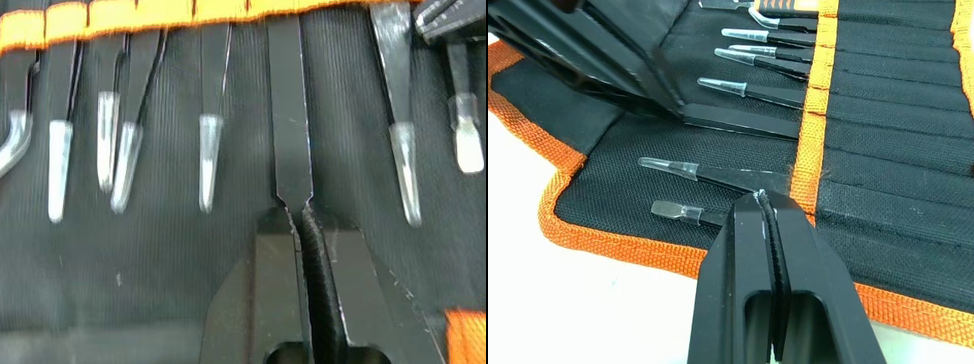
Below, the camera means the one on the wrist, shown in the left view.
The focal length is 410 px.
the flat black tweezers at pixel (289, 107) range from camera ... 10.7 centimeters
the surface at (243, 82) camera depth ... 11.1 centimeters
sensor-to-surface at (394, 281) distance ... 6.6 centimeters
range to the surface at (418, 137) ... 10.1 centimeters
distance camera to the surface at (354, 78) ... 10.6 centimeters
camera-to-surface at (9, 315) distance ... 10.7 centimeters
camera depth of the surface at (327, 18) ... 11.0 centimeters
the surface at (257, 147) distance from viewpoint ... 10.7 centimeters
